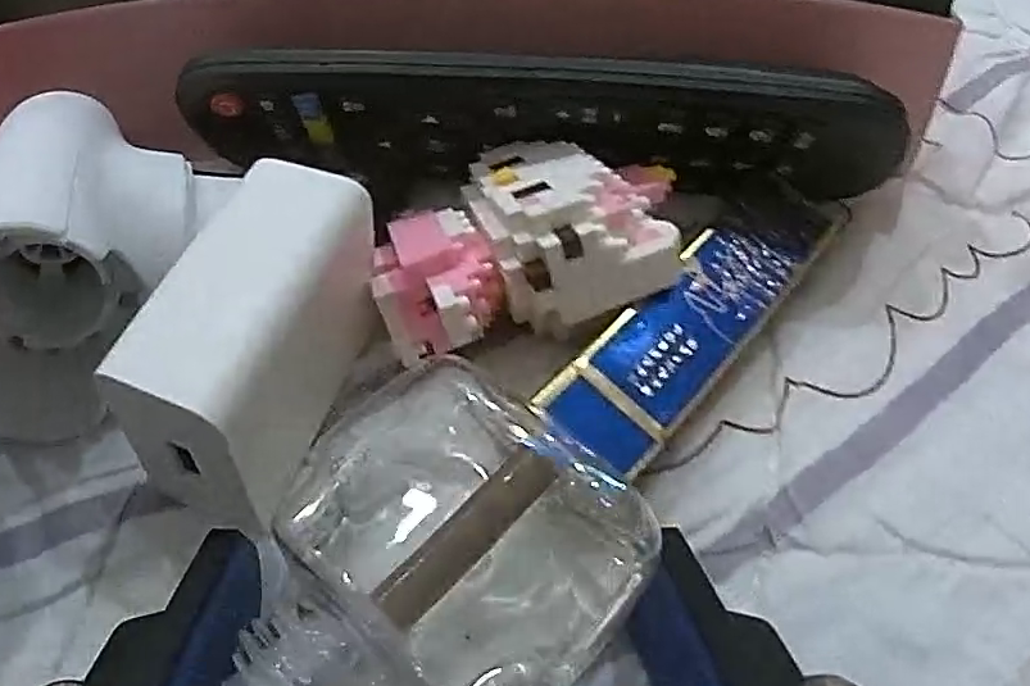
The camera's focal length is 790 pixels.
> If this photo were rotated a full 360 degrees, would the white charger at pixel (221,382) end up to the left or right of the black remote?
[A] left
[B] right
A
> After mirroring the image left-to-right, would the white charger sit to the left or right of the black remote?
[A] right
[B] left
A
